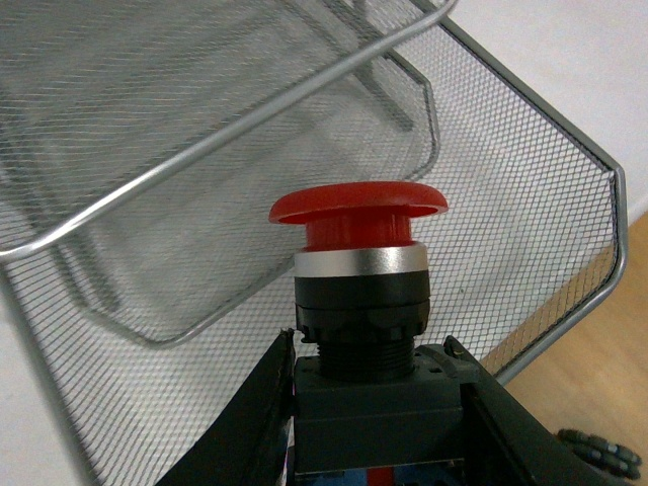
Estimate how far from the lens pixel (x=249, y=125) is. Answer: 7.0 in
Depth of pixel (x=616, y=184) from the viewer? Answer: 7.0 in
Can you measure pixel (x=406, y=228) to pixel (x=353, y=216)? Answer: 0.5 in
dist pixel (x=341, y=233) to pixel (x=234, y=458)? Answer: 1.8 in
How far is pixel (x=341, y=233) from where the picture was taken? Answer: 3.3 in
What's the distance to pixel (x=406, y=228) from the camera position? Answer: 3.4 in
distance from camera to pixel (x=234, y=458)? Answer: 2.4 in
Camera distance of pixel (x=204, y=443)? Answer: 2.6 in
